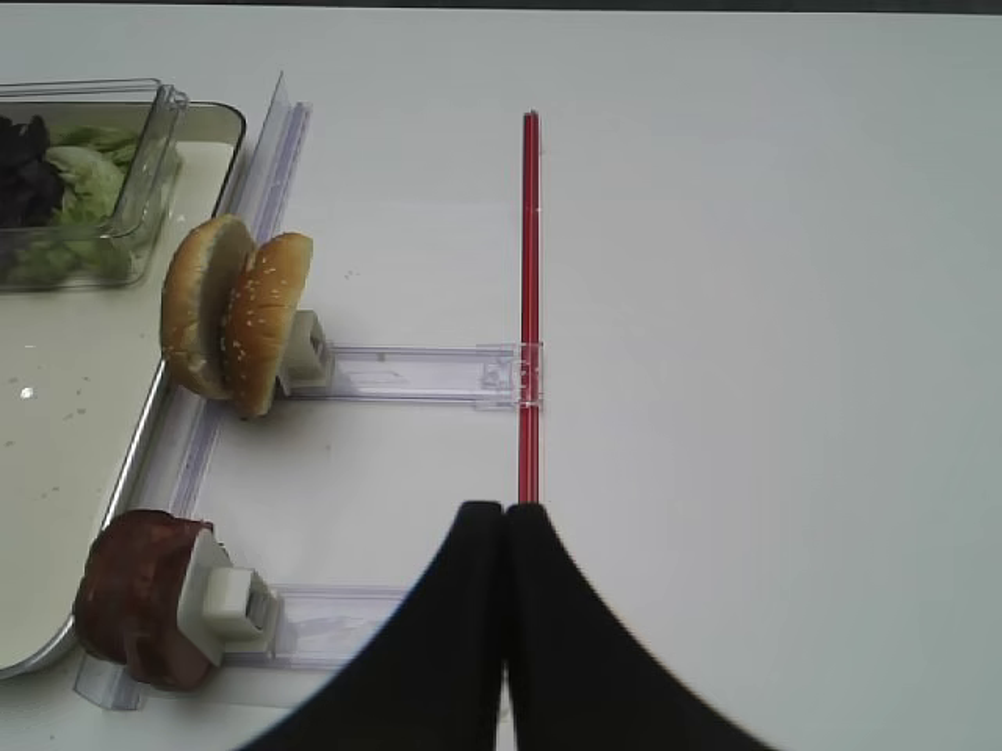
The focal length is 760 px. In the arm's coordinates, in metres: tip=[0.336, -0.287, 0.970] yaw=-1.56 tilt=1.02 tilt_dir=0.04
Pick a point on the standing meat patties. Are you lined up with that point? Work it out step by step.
Standing meat patties: at (133, 618)
Where the gripper would land, going straight down: below the image
Offset right in the image ≈ -0.139 m
Offset up in the image ≈ 0.043 m
Image right, in the arm's axes = (cos(yaw), sin(yaw)) = (cos(-1.56), sin(-1.56)) = (0.011, -1.000)
Image up, in the arm's axes = (-sin(yaw), cos(yaw)) = (1.000, 0.011)
Move = offset right * image right + offset up * image up = -0.139 * (0.011, -1.000) + 0.043 * (1.000, 0.011) = (0.041, 0.139) m
New position = tip + move = (0.336, -0.287) + (0.041, 0.139) = (0.377, -0.148) m
Distance to move = sqrt(0.041^2 + 0.139^2) = 0.145 m
Lined up (within 0.02 m)? 0.145 >= 0.02, so no
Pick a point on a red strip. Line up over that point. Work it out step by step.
Red strip: at (531, 282)
Where the gripper would land, going straight down: below the image
Offset right in the image ≈ 0.007 m
Offset up in the image ≈ 0.256 m
Image right, in the arm's axes = (cos(yaw), sin(yaw)) = (cos(-1.56), sin(-1.56)) = (0.011, -1.000)
Image up, in the arm's axes = (-sin(yaw), cos(yaw)) = (1.000, 0.011)
Move = offset right * image right + offset up * image up = 0.007 * (0.011, -1.000) + 0.256 * (1.000, 0.011) = (0.256, -0.004) m
New position = tip + move = (0.336, -0.287) + (0.256, -0.004) = (0.592, -0.291) m
Distance to move = sqrt(0.256^2 + (-0.004)^2) = 0.256 m
Lined up before moving (within 0.02 m)? 0.256 >= 0.02, so no
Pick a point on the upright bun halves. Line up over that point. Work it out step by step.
Upright bun halves: at (237, 321)
Where the gripper would land, going straight down: below the image
Offset right in the image ≈ -0.122 m
Offset up in the image ≈ 0.166 m
Image right, in the arm's axes = (cos(yaw), sin(yaw)) = (cos(-1.56), sin(-1.56)) = (0.011, -1.000)
Image up, in the arm's axes = (-sin(yaw), cos(yaw)) = (1.000, 0.011)
Move = offset right * image right + offset up * image up = -0.122 * (0.011, -1.000) + 0.166 * (1.000, 0.011) = (0.165, 0.124) m
New position = tip + move = (0.336, -0.287) + (0.165, 0.124) = (0.501, -0.163) m
Distance to move = sqrt(0.165^2 + 0.124^2) = 0.206 m
Lined up before moving (within 0.02 m)? 0.206 >= 0.02, so no
